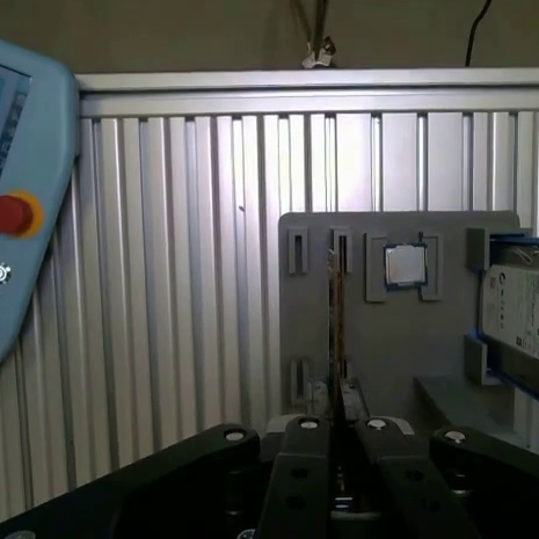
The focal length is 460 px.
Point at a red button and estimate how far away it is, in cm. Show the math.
Position in the image: (8, 213)
Endpoints: (7, 234), (12, 196)
Size in the image = √((12 − 7)² + (234 − 196)²) = 38 px
Actual size ≈ 2.8 cm
Distance from the camera = focal length × actual size / size in the image = 460 × 2.8 / 38 = 33.9 cm
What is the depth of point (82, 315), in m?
0.40
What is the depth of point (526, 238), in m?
0.32
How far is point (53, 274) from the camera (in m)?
0.39
